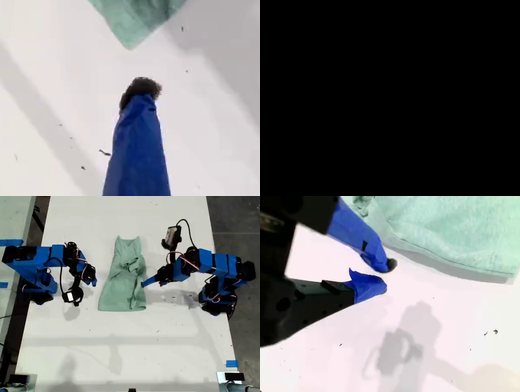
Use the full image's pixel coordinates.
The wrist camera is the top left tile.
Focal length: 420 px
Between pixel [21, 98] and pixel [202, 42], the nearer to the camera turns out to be pixel [202, 42].
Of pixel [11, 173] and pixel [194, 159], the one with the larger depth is pixel [11, 173].
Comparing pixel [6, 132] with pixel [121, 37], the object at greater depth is pixel [6, 132].
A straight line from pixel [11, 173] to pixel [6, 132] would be 1.7 inches long.
